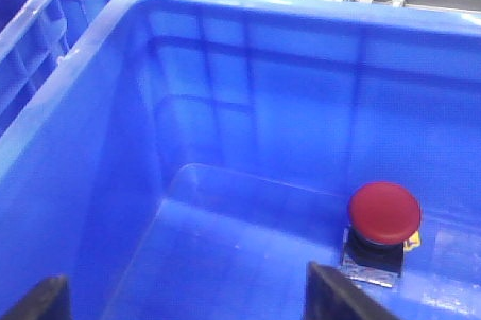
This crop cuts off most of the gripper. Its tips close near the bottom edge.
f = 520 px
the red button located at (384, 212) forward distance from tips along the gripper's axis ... 6.0 inches
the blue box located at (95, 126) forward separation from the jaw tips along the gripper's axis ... 6.9 inches
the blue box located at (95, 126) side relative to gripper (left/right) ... left
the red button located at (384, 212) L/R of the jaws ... right
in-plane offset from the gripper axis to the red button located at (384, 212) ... right 4.3 inches; down 1.9 inches
